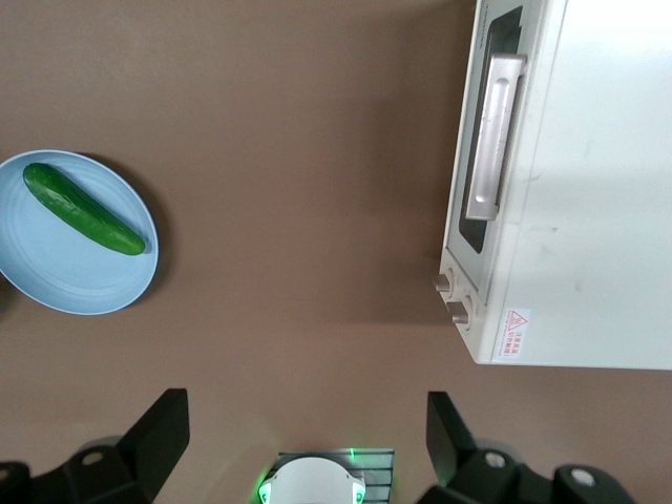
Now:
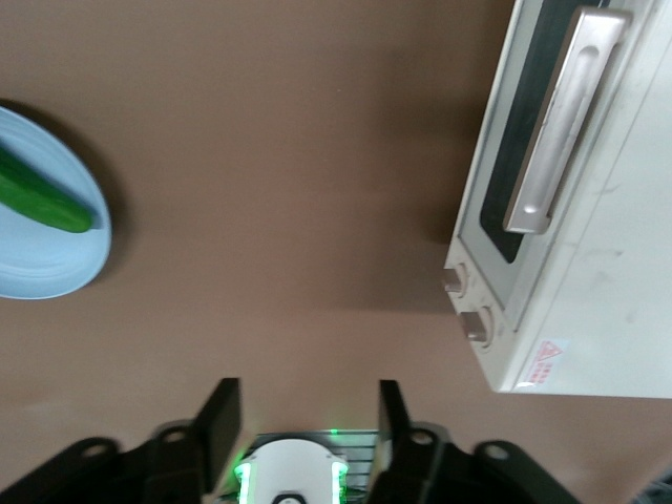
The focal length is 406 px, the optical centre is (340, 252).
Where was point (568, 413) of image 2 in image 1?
[581, 430]
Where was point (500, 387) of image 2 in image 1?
[480, 359]
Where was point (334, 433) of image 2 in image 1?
[351, 453]
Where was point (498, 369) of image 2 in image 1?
[476, 341]
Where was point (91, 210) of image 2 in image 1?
[144, 237]
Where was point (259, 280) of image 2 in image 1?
[279, 297]
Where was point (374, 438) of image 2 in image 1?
[391, 459]
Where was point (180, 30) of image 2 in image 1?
[218, 96]
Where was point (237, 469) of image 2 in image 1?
[261, 490]
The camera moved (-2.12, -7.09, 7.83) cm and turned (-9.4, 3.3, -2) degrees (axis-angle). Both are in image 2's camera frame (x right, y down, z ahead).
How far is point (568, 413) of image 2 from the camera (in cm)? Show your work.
Same point in image 1: (581, 430)
Lens distortion: small
Without the rotation = (581, 430) rotated by (9.4, -3.3, 2) degrees = (534, 358)
Parallax in y = 358 − 413 = -55 px
Pixels from centre = 358 − 252 = 106 px
Depth = (focal length × move down − pixels from centre × move ahead) / parallax = (406 × (-7.09) − 106 × 7.83) / (-55) = (-2878.54 − 829.98) / (-55) = -3708.52 / (-55) = 67.4 cm
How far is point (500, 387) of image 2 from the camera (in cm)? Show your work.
Same point in image 1: (480, 359)
Lens distortion: small
Without the rotation = (480, 359) rotated by (9.4, -3.3, 2) degrees = (448, 293)
Parallax in y = 293 − 387 = -94 px
Pixels from centre = 293 − 252 = 41 px
Depth = (focal length × move down − pixels from centre × move ahead) / parallax = (406 × (-7.09) − 41 × 7.83) / (-94) = (-2878.54 − 321.03) / (-94) = -3199.57 / (-94) = 34.0 cm
